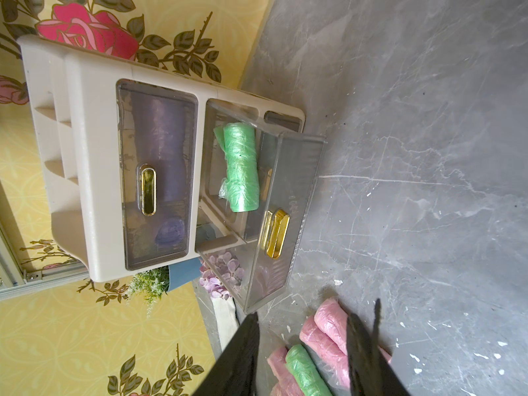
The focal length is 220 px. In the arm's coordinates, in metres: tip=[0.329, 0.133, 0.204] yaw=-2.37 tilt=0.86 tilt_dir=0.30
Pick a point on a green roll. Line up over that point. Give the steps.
Green roll: at (236, 139)
Going straight down, the gripper lands at: (437, 236)
Gap right in the image ≈ -0.186 m
Gap up in the image ≈ 0.097 m
Image right, in the arm's axes = (cos(yaw), sin(yaw)) = (cos(-2.37), sin(-2.37)) = (-0.717, -0.697)
Image up, in the arm's axes = (-sin(yaw), cos(yaw)) = (0.697, -0.717)
Move = gap right × image right + gap up × image up = -0.186 × (-0.717, -0.697) + 0.097 × (0.697, -0.717) = (0.201, 0.060) m
Goal = tip + move = (0.329, 0.133) + (0.201, 0.060) = (0.530, 0.193) m
Length of the move = √(0.201² + 0.060²) = 0.210 m
Lined up to begin with (within 0.02 m)? 0.210 ≥ 0.02, so no
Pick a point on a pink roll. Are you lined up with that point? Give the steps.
Pink roll: at (315, 339)
Going straight down, the gripper lands at: (437, 236)
Gap right in the image ≈ -0.137 m
Gap up in the image ≈ -0.167 m
Image right, in the arm's axes = (cos(yaw), sin(yaw)) = (cos(-2.37), sin(-2.37)) = (-0.717, -0.697)
Image up, in the arm's axes = (-sin(yaw), cos(yaw)) = (0.697, -0.717)
Move = gap right × image right + gap up × image up = -0.137 × (-0.717, -0.697) + (-0.167) × (0.697, -0.717) = (-0.018, 0.215) m
Goal = tip + move = (0.329, 0.133) + (-0.018, 0.215) = (0.311, 0.348) m
Length of the move = √((-0.018)² + 0.215²) = 0.216 m
Lined up (within 0.02 m)? 0.216 ≥ 0.02, so no
